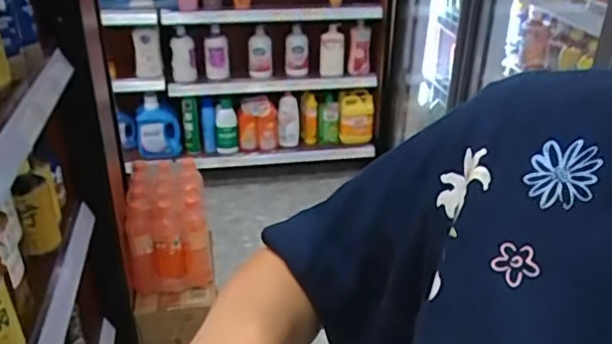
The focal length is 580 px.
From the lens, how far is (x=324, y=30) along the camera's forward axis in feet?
8.307

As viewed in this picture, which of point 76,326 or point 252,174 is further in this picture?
point 252,174

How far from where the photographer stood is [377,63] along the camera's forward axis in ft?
8.995

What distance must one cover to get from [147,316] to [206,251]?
0.209 meters

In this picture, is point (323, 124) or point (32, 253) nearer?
point (32, 253)

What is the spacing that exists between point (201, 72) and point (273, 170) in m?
0.697

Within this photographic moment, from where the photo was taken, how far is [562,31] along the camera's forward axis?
5.320 feet

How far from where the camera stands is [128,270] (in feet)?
4.424

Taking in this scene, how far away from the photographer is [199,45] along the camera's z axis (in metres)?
2.322

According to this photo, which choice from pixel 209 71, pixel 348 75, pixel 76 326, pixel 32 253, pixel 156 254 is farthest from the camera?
pixel 348 75

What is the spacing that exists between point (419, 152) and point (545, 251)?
95 mm

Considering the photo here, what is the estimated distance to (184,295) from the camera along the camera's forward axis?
1.454m

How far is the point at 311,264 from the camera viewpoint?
14.12 inches

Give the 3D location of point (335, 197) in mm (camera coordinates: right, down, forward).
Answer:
(19, 16, 376)

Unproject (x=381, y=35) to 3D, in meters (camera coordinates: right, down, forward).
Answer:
(0.342, -0.622, 2.653)

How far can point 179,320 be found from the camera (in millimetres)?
1420

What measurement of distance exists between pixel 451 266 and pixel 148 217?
1170 mm

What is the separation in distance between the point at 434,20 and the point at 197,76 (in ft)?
3.443

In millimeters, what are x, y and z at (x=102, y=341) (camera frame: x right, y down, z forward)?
(-466, 389, 1336)

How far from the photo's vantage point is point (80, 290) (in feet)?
4.114

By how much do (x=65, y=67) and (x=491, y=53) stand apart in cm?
135.6

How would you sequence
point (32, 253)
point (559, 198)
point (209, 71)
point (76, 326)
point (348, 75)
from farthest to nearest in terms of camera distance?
point (348, 75) > point (209, 71) > point (76, 326) > point (32, 253) > point (559, 198)

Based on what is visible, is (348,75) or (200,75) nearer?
(200,75)
